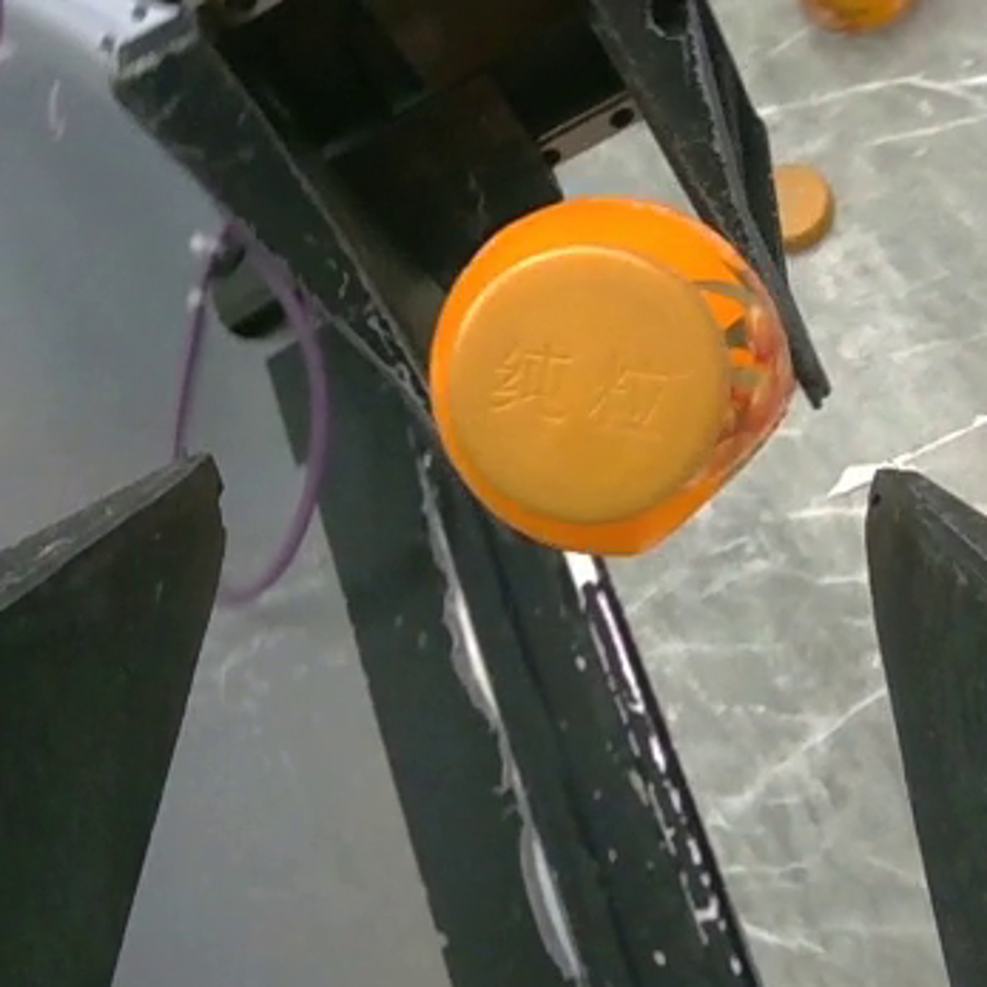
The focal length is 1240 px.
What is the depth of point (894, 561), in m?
0.135
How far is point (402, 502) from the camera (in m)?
0.585
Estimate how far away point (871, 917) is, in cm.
45.7
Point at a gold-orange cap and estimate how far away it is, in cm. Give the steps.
Location: (584, 396)
Edges: (450, 362), (725, 407)
Apparent size = sqrt((725 - 450)**2 + (407 - 362)**2) = 279 px
True size ~ 3.7 cm
Distance = focal length * true size / apparent size = 1240 * 3.7 / 279 = 16.4 cm
